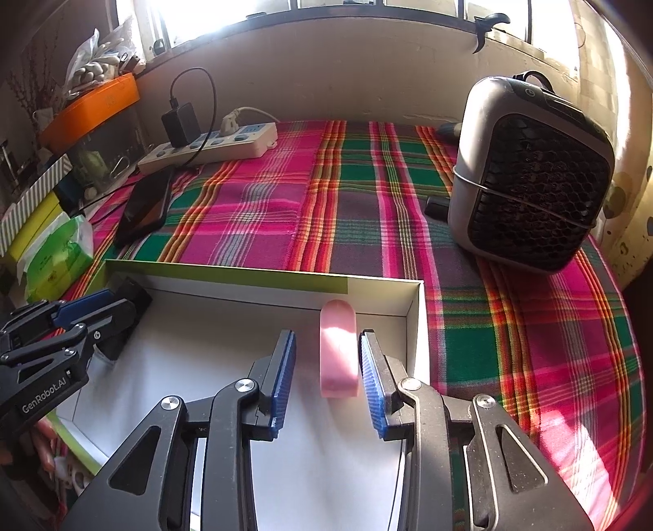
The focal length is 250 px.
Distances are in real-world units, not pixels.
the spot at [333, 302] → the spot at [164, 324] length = 12 centimeters.
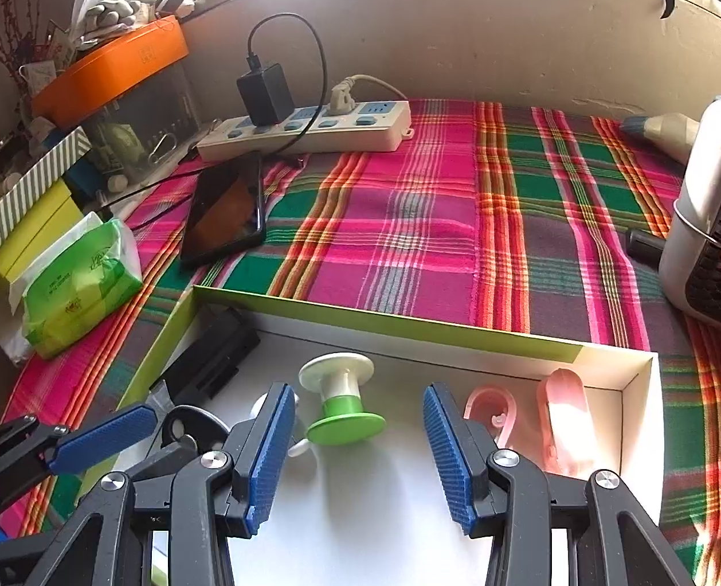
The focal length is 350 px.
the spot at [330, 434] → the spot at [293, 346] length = 6 centimeters.
